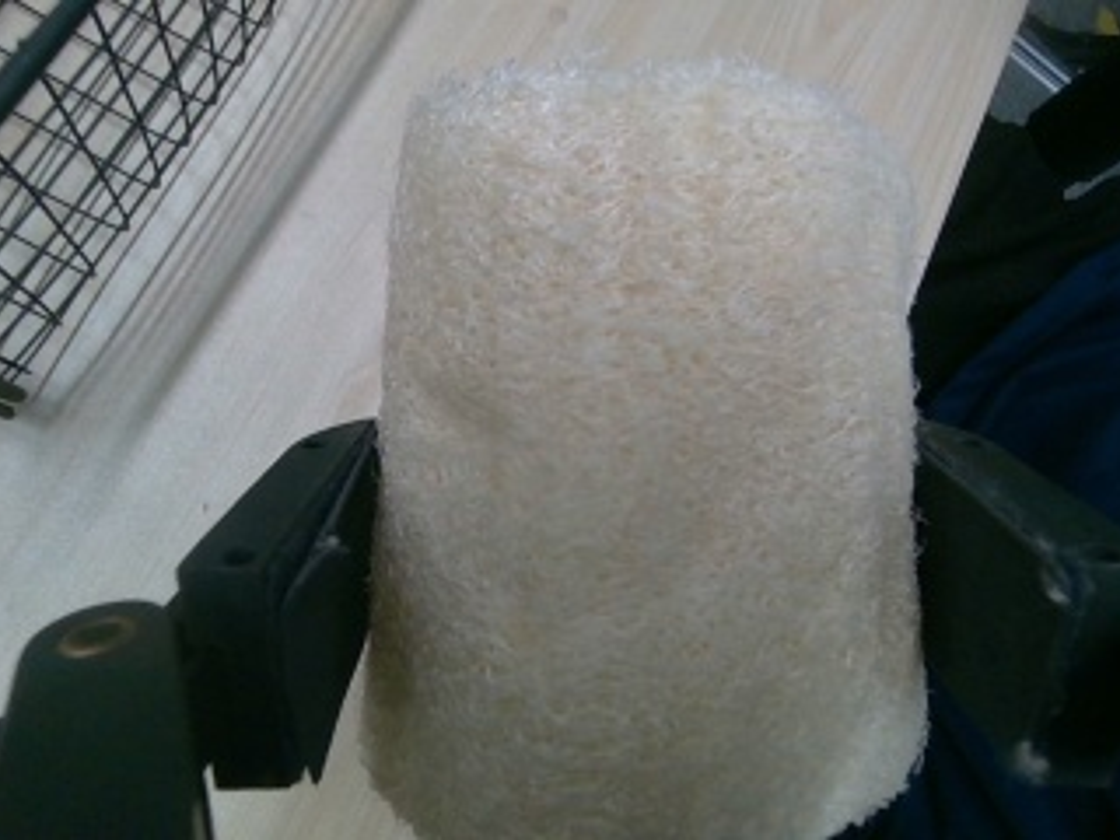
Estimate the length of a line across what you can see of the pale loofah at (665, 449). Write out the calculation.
True size ≈ 5.7 cm
Endpoints: (383, 449), (911, 449)
Size in the image = 911 − 383 = 528 px
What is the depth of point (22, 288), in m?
0.17
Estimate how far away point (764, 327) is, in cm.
7.3
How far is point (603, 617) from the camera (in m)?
0.07
